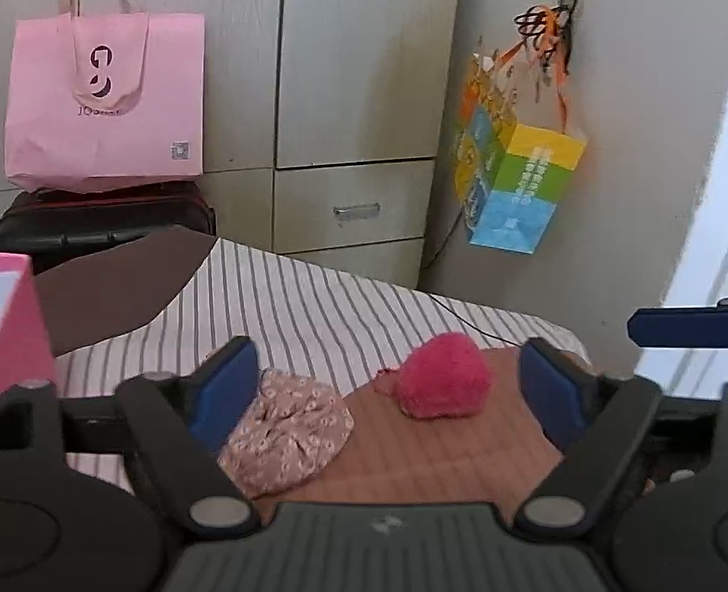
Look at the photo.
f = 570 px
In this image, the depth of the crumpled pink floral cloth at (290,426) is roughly three hundred six millimetres.
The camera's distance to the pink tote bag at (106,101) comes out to seven hundred fifty-four millimetres.
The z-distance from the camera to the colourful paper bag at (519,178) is seven hundred twenty-six millimetres.
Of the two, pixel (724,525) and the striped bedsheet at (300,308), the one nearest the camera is pixel (724,525).
